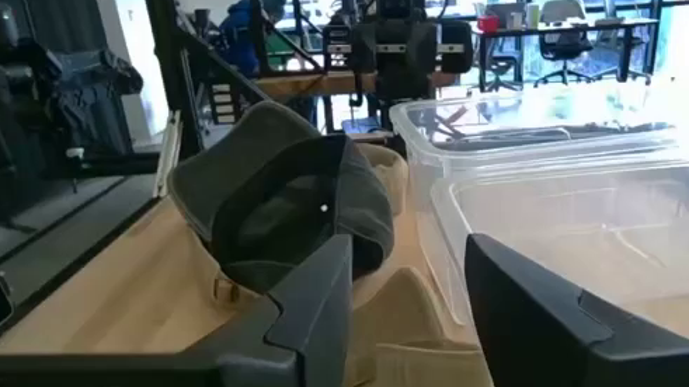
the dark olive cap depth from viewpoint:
46.7 centimetres
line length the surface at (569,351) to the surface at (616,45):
488.3 centimetres
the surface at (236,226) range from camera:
47.1 centimetres
